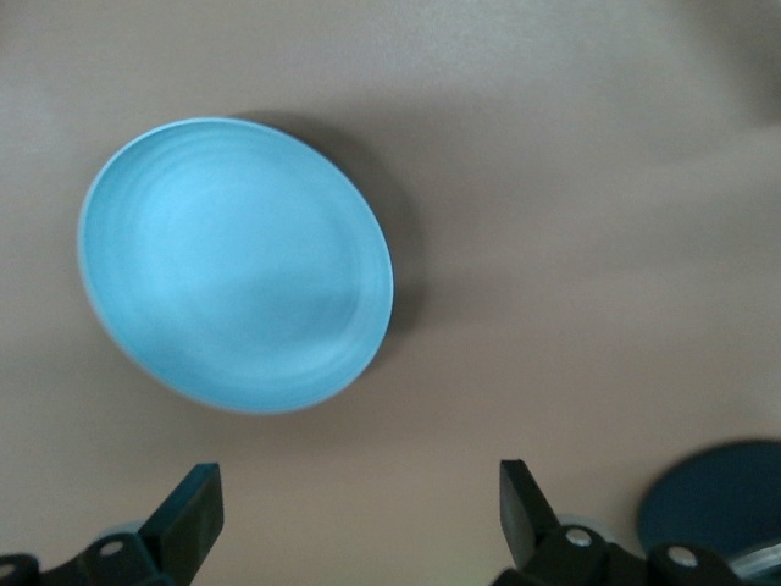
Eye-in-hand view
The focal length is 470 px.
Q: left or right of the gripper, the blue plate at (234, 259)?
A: left
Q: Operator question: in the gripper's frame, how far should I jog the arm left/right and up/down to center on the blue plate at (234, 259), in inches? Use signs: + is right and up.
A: -3.7, 2.6
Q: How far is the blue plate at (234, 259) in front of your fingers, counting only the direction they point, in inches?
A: 6.3
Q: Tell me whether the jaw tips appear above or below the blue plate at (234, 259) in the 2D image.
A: below
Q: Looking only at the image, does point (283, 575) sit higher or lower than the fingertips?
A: lower
